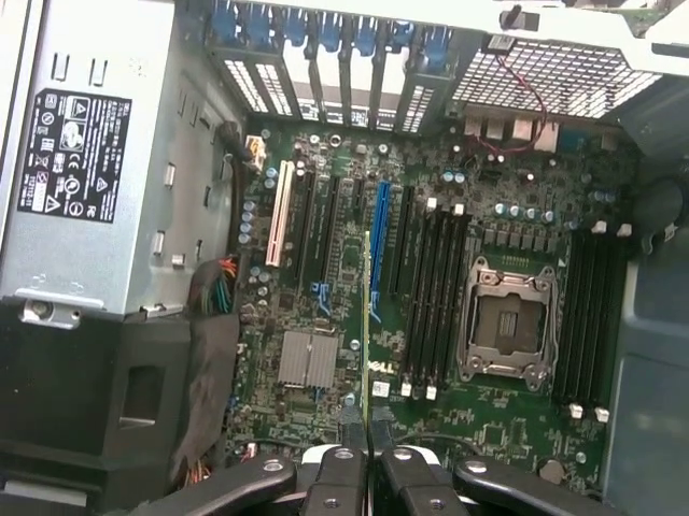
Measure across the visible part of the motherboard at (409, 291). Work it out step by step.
True size ≈ 30.8 cm
Edge pixels: (238, 273), (613, 314)
Size in pixels = √((613 − 238)² + (314 − 273)²) = 377 px
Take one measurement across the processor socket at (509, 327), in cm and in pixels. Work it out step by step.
True size ≈ 8.4 cm
Edge pixels: (503, 376), (517, 273)
Size in pixels = √((517 − 503)² + (376 − 273)²) = 104 px
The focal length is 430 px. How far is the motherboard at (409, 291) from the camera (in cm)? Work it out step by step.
Depth = focal length × true size / size in pixels = 430 × 30.8 / 377 = 35.1 cm
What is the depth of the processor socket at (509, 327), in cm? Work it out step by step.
Depth = focal length × true size / size in pixels = 430 × 8.4 / 104 = 34.7 cm
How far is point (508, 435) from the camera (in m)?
0.345
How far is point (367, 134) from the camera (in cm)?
35.8
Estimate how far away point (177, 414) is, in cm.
23.5
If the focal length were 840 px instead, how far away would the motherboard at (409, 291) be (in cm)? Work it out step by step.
Depth = focal length × true size / size in pixels = 840 × 30.8 / 377 = 68.6 cm
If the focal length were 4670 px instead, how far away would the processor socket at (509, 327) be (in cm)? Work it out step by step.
Depth = focal length × true size / size in pixels = 4670 × 8.4 / 104 = 377.2 cm
